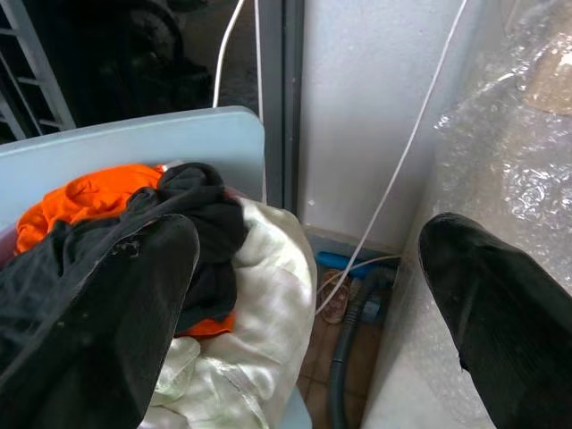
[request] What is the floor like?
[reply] The floor is covered with brown tiles.
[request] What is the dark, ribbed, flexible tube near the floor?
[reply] A hose
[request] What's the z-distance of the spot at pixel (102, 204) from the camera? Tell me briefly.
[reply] Seen from the camera, the spot at pixel (102, 204) lies at a depth of 38.8 centimeters.
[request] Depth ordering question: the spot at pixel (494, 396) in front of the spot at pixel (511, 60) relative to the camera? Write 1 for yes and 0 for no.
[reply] 1
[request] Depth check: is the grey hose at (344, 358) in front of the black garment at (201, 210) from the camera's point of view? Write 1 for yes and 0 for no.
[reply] 0
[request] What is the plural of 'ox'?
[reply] Oxen
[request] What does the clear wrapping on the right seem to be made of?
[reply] Plastic bubble wrap
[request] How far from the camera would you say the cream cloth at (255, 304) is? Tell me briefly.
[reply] The cream cloth at (255, 304) lies at roughly 31.4 centimeters from the camera.
